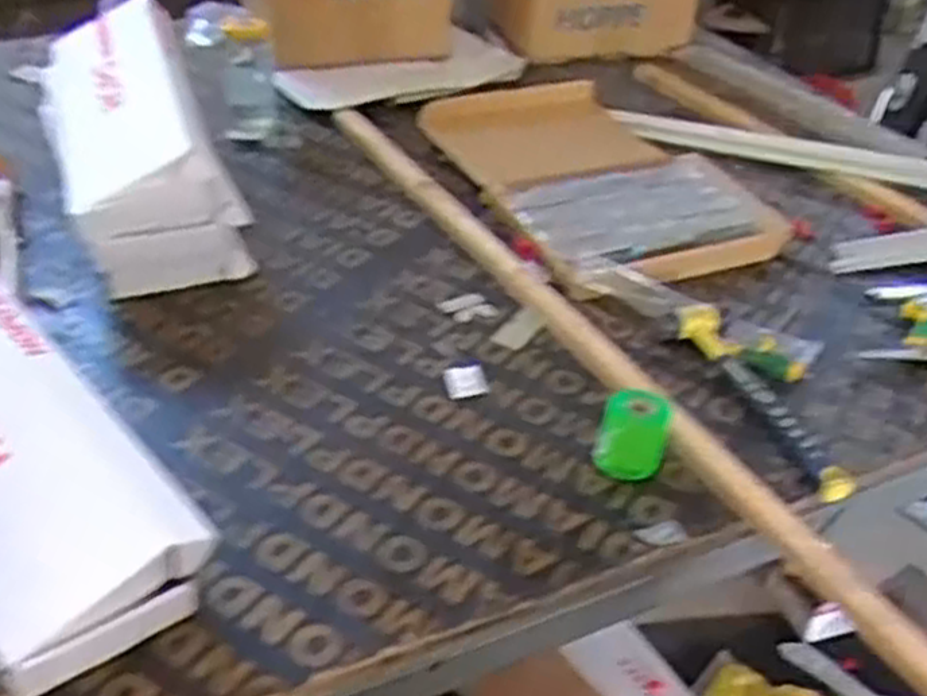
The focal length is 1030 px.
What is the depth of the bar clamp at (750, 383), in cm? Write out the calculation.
Endpoints: (690, 305), (854, 492)
True size ~ 22.6 cm
Size in the image = sqrt((854 - 690)**2 + (492 - 305)**2) = 249 px
Depth = focal length * true size / size in the image = 1030 * 22.6 / 249 = 93.5 cm
